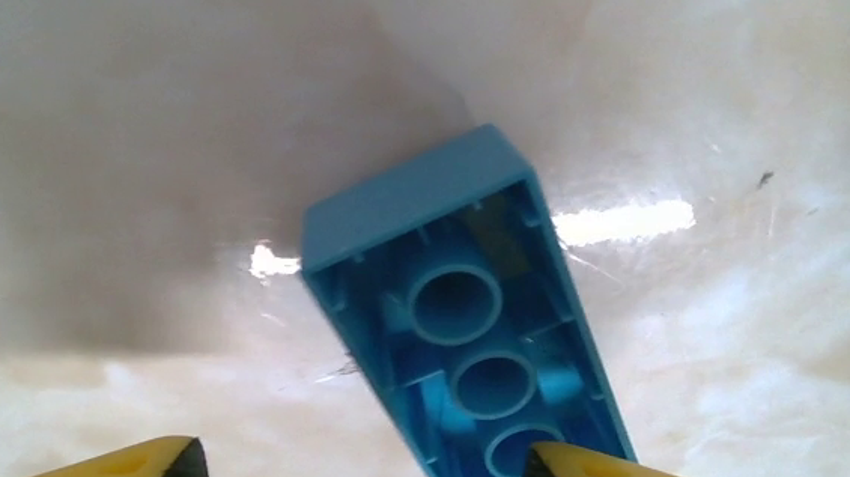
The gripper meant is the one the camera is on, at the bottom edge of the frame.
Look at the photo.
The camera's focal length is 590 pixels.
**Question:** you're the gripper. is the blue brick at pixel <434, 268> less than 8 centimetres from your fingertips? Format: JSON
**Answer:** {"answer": true}

